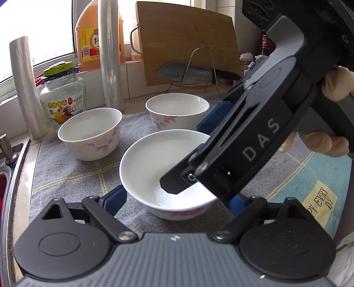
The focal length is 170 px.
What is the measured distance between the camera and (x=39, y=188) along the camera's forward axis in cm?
17.9

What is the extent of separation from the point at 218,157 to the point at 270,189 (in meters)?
0.180

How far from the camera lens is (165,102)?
322 millimetres

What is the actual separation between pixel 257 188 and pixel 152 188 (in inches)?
5.44

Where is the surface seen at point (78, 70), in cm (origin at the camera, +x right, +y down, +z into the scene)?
(-26.7, -21.6, 36.1)

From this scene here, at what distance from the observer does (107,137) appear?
211 millimetres

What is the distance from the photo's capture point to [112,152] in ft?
0.829

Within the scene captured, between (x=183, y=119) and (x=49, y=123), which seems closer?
(x=183, y=119)

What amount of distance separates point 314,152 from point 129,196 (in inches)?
14.35

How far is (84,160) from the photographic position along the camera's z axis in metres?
0.220

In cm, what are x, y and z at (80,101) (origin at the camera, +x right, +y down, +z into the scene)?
(-20.4, -10.3, 30.4)

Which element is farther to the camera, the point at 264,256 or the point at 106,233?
the point at 106,233

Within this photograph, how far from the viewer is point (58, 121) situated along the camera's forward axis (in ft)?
0.948

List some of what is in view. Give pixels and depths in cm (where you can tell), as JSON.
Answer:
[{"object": "bowl", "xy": [153, 163], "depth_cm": 18.5}, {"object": "wire rack", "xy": [188, 73]}]

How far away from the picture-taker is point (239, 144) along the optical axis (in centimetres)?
6.4

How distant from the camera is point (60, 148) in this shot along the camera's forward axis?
25.9 centimetres

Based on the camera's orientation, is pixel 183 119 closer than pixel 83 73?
Yes

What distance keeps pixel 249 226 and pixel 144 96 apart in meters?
0.467
